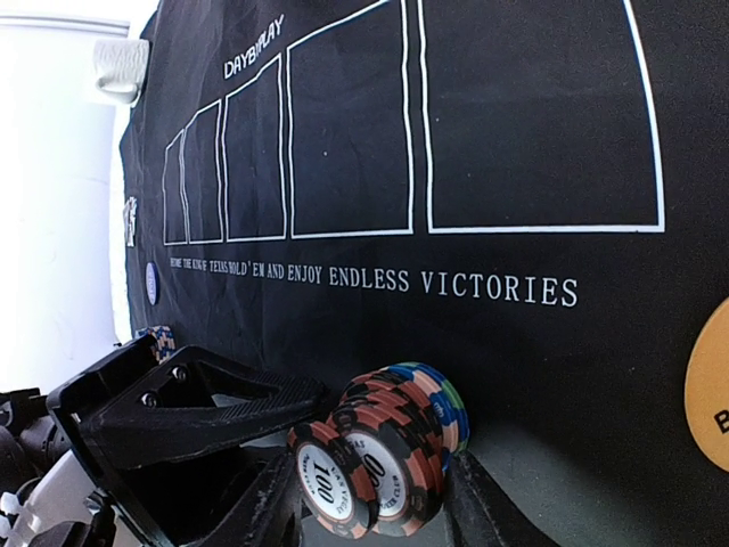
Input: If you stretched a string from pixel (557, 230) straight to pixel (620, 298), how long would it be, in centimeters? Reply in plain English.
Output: A straight line from pixel (557, 230) to pixel (620, 298) would be 2.4 centimeters long.
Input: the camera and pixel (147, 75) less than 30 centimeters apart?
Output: nope
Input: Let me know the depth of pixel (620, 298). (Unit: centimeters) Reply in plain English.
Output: From the viewpoint of this photo, pixel (620, 298) is 8.2 centimeters away.
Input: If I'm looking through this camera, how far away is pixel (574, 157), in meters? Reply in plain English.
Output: Relative to the camera, pixel (574, 157) sits at a depth of 0.087 meters.
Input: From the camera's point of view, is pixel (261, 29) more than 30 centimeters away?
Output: nope
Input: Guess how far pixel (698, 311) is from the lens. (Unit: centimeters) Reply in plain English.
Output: Pixel (698, 311) lies at roughly 6.7 centimeters from the camera.
